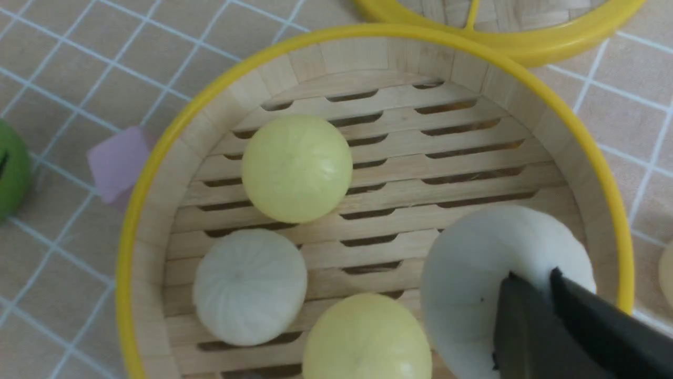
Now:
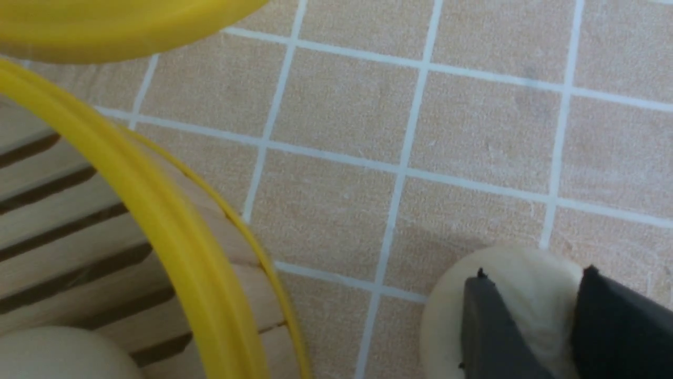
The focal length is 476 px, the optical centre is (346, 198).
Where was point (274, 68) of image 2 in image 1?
[575, 92]
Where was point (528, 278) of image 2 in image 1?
out of view
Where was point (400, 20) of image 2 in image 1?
[656, 81]
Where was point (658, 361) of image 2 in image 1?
on the gripper
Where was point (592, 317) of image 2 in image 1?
on the gripper
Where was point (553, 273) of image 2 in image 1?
out of view
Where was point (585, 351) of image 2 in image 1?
on the gripper
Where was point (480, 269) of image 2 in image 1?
out of view
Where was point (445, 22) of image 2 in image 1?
out of view
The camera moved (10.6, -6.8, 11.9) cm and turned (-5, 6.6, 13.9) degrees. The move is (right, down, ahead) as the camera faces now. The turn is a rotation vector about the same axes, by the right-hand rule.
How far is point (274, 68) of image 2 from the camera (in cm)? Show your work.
Same point in image 1: (575, 92)
Lens distortion: small
With the camera's turn undone = (575, 92) rotated by (5, -6.6, -13.9) degrees = (481, 8)
Disparity in x = 481 - 274 = 207 px
Pixels from centre = 481 - 346 = 135 px
Depth = (focal length * move right - pixels from centre * move ahead) / disparity = (476 * 10.6 - 135 * 11.9) / 207 = (5045.6 - 1606.5) / 207 = 3439.1 / 207 = 16.6 cm
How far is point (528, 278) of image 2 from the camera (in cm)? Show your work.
Same point in image 1: out of view, so can't triangulate
Depth by eye ≈ 12.8 cm
